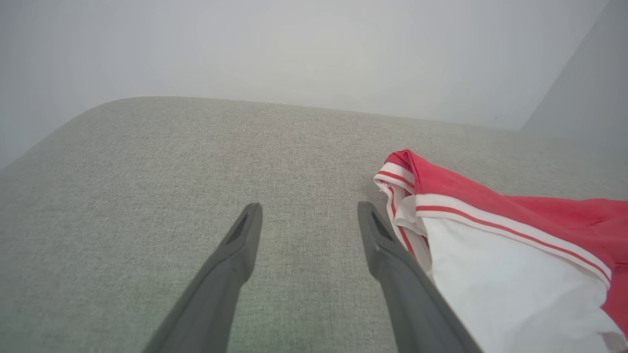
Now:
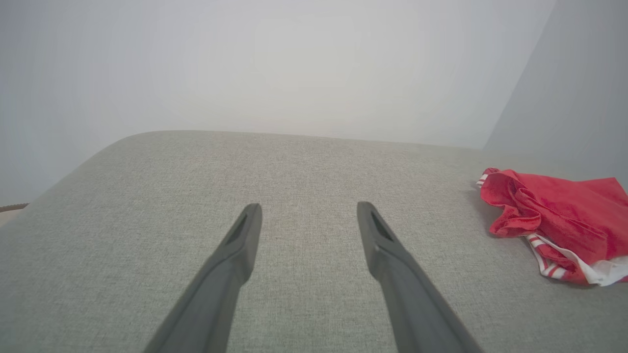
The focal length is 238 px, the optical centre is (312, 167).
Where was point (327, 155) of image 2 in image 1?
[358, 137]
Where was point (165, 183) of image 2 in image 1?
[142, 173]
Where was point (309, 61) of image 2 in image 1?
[329, 11]
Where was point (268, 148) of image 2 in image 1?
[280, 125]
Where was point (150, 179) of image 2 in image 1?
[122, 166]
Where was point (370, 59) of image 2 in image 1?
[405, 13]
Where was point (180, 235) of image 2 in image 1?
[159, 262]
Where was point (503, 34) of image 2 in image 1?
out of view
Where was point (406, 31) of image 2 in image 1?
out of view
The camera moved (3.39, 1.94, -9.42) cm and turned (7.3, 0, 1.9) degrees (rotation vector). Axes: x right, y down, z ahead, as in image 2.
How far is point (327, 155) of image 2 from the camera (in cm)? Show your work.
Same point in image 1: (358, 137)
Lens distortion: small
Corrected for the turn = (358, 137) rotated by (-7.3, 0, -1.9) degrees = (357, 166)
Shift in x = 357 − 327 = 30 px
Pixels from centre = 357 − 312 = 45 px
Depth = (focal length × move right − pixels from centre × move ahead) / shift = (238 × 3.39 − 45 × (-9.42)) / 30 = (806.82 − (-423.9)) / 30 = 1230.72 / 30 = 41.0 cm
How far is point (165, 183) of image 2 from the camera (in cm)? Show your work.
Same point in image 1: (142, 173)
Lens distortion: small
Corrected for the turn = (142, 173) rotated by (-7.3, 0, -1.9) degrees = (141, 209)
Shift in y = 209 − 183 = 26 px
Pixels from centre = 209 − 167 = 42 px
Depth = (focal length × move down − pixels from centre × move ahead) / shift = (238 × 1.94 − 42 × (-9.42)) / 26 = (461.72 − (-395.64)) / 26 = 857.36 / 26 = 33.0 cm
